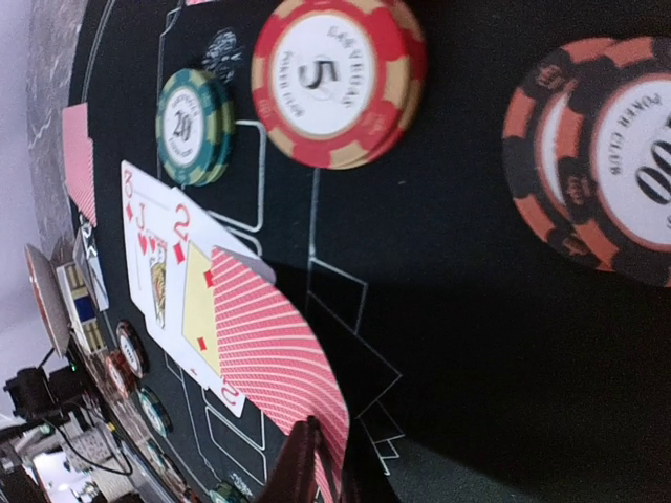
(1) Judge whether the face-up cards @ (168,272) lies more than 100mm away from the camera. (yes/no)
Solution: yes
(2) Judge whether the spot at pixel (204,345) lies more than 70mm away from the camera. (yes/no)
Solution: yes
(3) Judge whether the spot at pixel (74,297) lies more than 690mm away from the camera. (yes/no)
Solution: no
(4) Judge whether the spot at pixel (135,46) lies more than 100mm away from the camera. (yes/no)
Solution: yes
